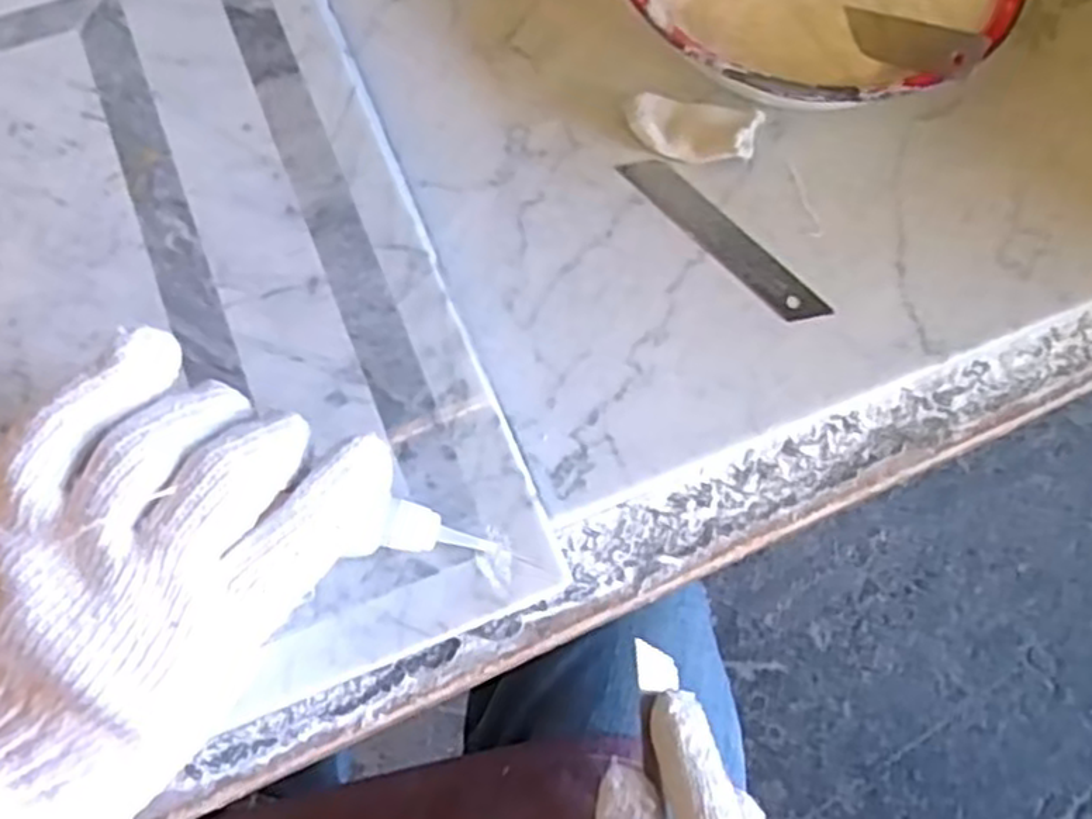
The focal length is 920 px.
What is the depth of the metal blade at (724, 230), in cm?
37.8
